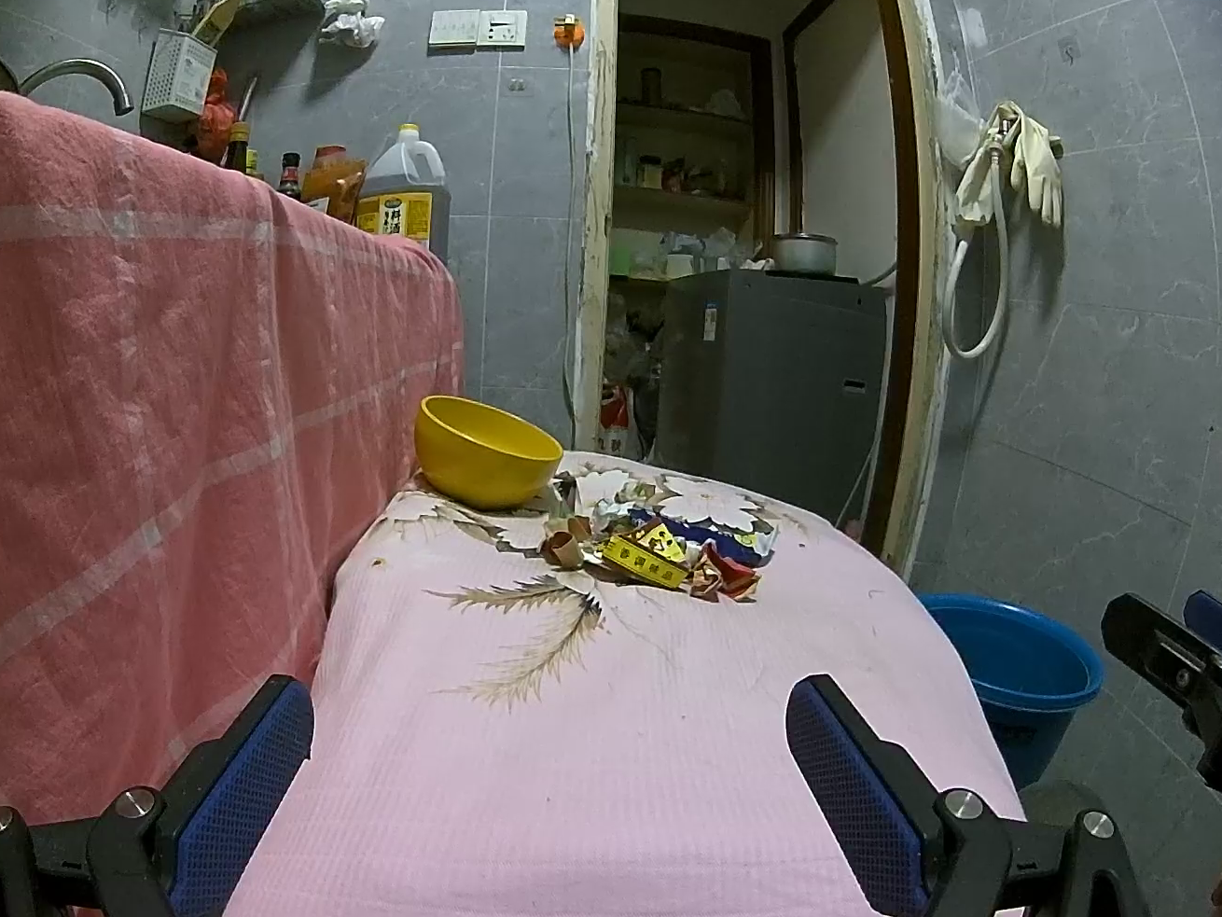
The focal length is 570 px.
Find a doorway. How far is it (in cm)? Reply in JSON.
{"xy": [765, 67], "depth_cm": 170.5}
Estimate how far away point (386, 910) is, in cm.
15.7
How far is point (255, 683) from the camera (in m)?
0.25
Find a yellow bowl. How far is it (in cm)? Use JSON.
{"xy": [480, 455], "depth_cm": 46.6}
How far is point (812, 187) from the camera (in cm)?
167.9
